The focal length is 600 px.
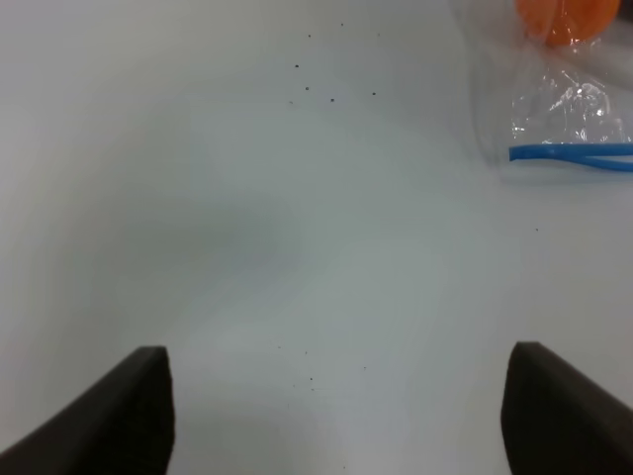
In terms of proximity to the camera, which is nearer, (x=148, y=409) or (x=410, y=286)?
(x=148, y=409)

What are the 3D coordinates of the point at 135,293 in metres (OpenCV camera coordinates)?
(-0.077, 0.025, 0.258)

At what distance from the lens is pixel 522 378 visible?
108 millimetres

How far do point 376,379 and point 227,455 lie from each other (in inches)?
2.64

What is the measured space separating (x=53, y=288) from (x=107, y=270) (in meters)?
0.023

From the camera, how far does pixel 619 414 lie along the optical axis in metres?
0.087

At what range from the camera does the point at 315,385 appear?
0.249 meters

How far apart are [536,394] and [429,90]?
20.6 cm

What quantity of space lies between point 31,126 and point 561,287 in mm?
248

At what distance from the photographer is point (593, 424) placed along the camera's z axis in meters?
0.086

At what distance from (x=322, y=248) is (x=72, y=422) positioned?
0.184 m

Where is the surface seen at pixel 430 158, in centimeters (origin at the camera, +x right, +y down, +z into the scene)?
(5.3, -3.4, 27.6)

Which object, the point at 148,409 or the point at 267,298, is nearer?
the point at 148,409

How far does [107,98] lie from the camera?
0.924 ft

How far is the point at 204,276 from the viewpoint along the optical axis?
26.0 centimetres

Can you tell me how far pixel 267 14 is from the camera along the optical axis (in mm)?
294

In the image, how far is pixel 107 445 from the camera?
8.6cm

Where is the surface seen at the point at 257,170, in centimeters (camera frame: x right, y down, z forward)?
(-2.6, -2.9, 27.3)

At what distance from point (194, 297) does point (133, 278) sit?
0.091 feet

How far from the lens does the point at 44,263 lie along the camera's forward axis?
0.262 m

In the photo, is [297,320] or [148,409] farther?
[297,320]
